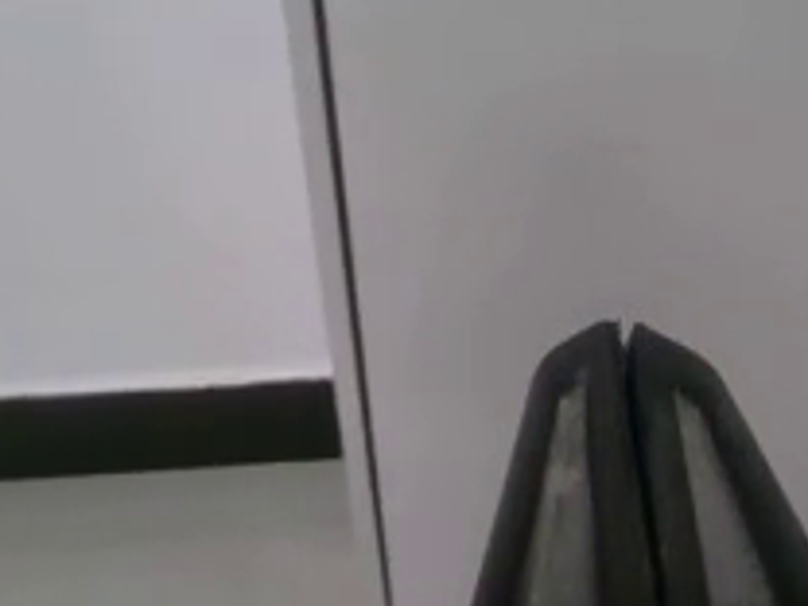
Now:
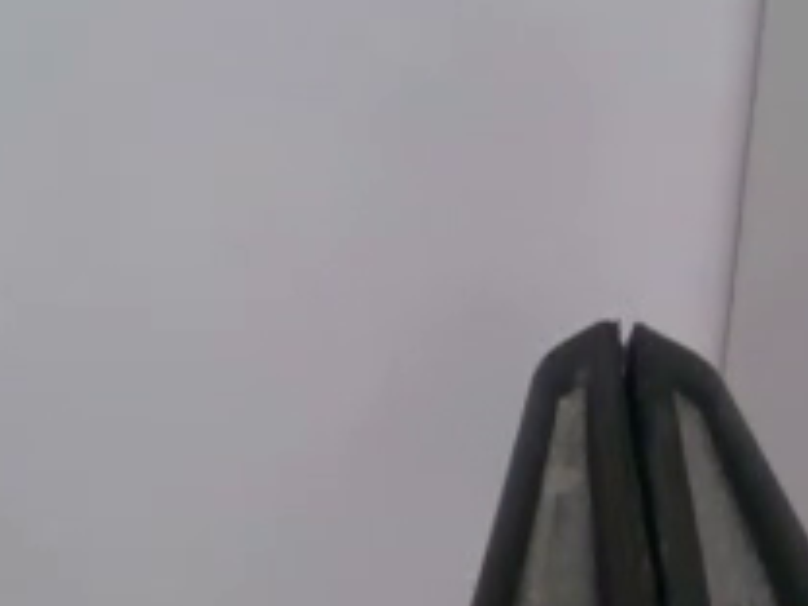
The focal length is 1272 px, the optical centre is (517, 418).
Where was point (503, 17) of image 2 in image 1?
out of view
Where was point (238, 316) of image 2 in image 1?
out of view
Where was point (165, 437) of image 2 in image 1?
out of view
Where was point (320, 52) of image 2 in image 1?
out of view
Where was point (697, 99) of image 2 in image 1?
out of view
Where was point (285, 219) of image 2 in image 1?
out of view
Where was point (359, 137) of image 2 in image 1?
out of view
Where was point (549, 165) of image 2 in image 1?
out of view
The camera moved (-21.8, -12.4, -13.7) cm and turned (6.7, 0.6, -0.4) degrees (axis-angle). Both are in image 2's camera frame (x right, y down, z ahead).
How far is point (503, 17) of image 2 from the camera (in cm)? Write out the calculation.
Same point in image 1: out of view, so can't triangulate
Estimated depth ≈ 61.5 cm
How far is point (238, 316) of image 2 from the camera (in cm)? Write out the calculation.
Same point in image 1: out of view, so can't triangulate
Estimated depth ≈ 69.1 cm
